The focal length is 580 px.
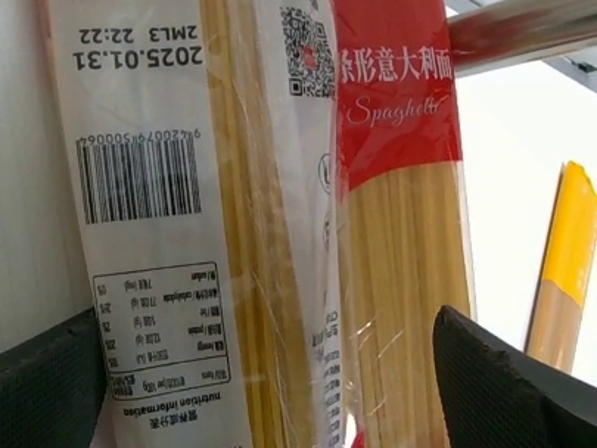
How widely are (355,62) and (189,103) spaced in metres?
0.071

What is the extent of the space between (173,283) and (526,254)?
1.525 ft

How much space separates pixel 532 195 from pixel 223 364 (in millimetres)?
486

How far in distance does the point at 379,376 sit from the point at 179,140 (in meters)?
0.105

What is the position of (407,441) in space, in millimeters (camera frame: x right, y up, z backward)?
(38, -76, -199)

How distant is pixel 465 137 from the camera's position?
1.503 ft

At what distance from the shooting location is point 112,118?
0.143m

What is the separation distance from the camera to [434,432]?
204 millimetres

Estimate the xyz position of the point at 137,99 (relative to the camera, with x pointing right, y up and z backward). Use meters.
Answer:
(-0.040, 0.031, -0.143)

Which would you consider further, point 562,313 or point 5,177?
point 562,313

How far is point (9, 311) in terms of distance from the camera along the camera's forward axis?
13.7 cm

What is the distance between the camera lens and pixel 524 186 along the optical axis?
54.2cm

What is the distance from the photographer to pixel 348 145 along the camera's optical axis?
191 mm

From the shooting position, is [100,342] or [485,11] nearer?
[100,342]

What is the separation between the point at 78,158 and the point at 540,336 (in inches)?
19.18

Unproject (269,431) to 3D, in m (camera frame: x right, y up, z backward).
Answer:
(-0.007, -0.052, -0.143)

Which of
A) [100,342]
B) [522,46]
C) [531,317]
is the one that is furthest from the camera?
[531,317]

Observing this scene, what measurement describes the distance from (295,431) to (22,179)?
9.3cm

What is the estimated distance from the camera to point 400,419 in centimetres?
19.8

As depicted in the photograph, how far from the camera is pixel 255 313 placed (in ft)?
0.470

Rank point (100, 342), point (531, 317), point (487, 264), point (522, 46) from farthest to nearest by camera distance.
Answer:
point (531, 317)
point (487, 264)
point (522, 46)
point (100, 342)

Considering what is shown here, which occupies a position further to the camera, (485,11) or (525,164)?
(525,164)

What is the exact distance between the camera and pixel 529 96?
0.562 metres
